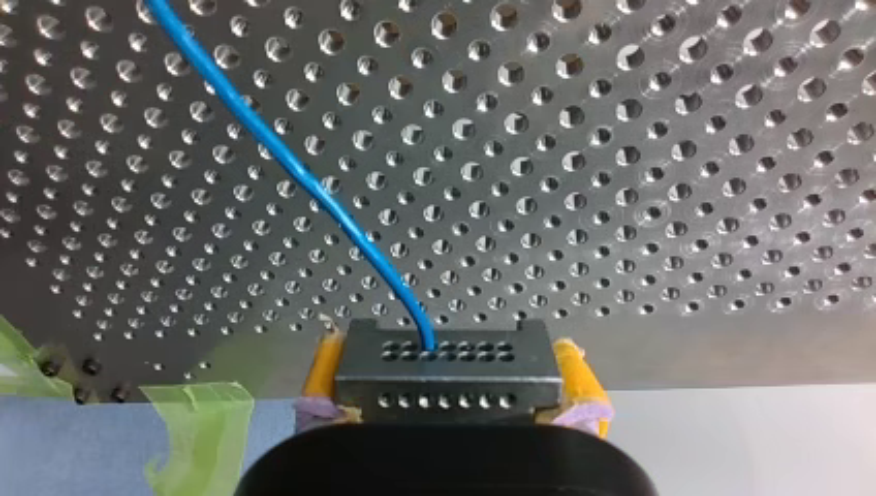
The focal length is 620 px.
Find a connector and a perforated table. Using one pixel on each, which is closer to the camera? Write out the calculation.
Connector: at (445, 389), depth: about 11.2 cm
Perforated table: at (639, 156), depth: about 23.9 cm
Comparison: 11.2 < 23.9
Closer: connector
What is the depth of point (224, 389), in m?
0.385
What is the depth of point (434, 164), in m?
0.250
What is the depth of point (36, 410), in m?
0.540
